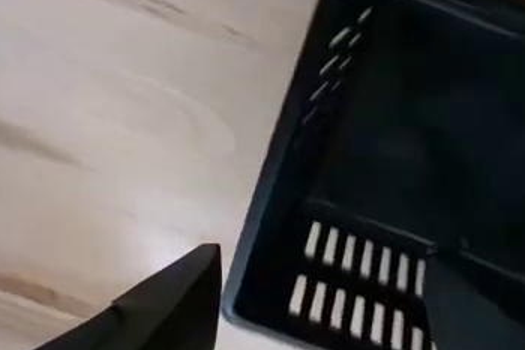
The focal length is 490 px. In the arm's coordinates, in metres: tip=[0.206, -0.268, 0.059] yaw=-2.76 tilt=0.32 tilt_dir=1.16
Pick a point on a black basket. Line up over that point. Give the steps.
Black basket: pixel (357, 211)
Going straight down, the gripper lands at: (362, 128)
Offset right in the image ≈ 0.001 m
Offset up in the image ≈ -0.034 m
Image right, in the arm's axes = (cos(yaw), sin(yaw)) = (cos(-2.76), sin(-2.76)) = (-0.928, -0.372)
Image up, in the arm's axes = (-sin(yaw), cos(yaw)) = (0.372, -0.928)
Move = offset right × image right + offset up × image up = 0.001 × (-0.928, -0.372) + (-0.034) × (0.372, -0.928) = (-0.014, 0.031) m
Goal = tip + move = (0.206, -0.268) + (-0.014, 0.031) = (0.192, -0.237) m
Length of the move = √((-0.014)² + 0.031²) = 0.034 m
Lined up to begin with (within 0.02 m)? 0.034 ≥ 0.02, so no
